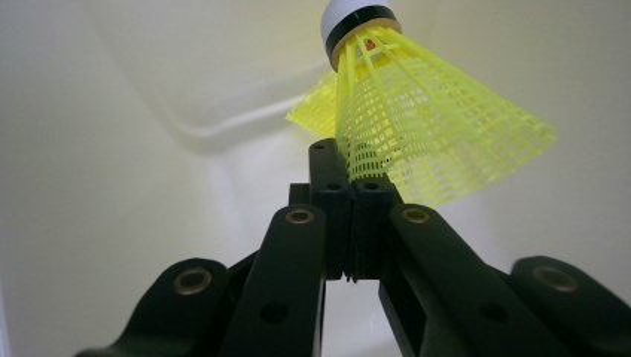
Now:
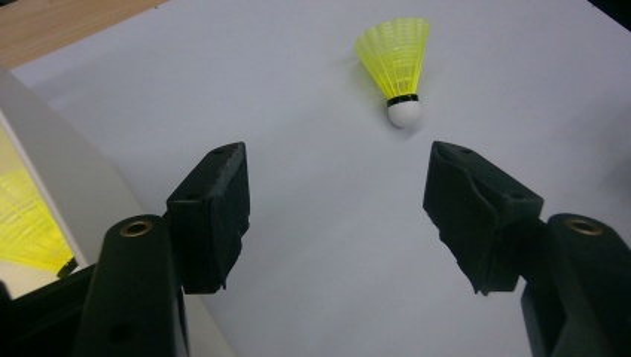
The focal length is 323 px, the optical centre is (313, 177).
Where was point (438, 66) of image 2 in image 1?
out of view
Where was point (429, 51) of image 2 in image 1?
out of view
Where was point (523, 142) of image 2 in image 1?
out of view
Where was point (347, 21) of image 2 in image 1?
out of view
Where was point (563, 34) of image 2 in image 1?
out of view
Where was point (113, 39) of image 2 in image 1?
out of view
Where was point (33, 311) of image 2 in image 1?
on the gripper
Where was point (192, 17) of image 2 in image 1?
out of view
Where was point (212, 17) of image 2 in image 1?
out of view
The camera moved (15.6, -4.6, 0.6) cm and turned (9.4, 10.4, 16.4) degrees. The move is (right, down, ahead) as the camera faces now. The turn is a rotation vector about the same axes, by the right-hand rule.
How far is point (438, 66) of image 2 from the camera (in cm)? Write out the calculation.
Same point in image 1: out of view, so can't triangulate
Depth ≈ 32.3 cm
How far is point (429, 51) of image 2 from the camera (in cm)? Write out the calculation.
Same point in image 1: out of view, so can't triangulate
Depth ≈ 32.9 cm
